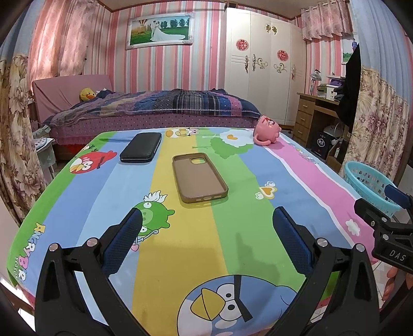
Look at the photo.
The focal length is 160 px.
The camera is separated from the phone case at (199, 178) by 29 cm.
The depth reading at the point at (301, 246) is 7 cm.
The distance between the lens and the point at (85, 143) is 113 cm.
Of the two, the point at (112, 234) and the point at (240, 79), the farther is the point at (240, 79).
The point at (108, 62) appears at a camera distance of 231 cm.
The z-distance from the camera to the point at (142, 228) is 18 cm.
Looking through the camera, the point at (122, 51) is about 225 cm away.
